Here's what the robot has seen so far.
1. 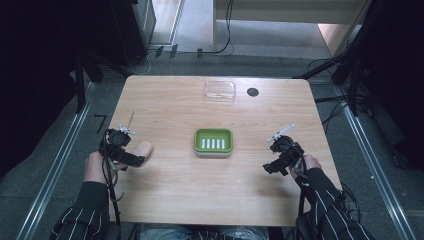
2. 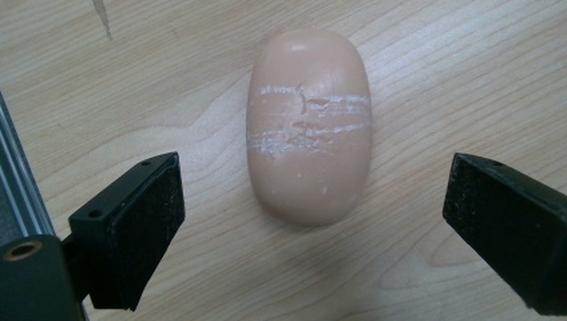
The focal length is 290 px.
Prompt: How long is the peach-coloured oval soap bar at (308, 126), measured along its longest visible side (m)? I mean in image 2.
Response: 0.091 meters

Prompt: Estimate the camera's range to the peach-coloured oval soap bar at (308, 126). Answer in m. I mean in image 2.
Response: 0.125 meters

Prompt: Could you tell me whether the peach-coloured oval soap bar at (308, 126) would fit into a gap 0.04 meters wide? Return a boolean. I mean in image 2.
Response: False

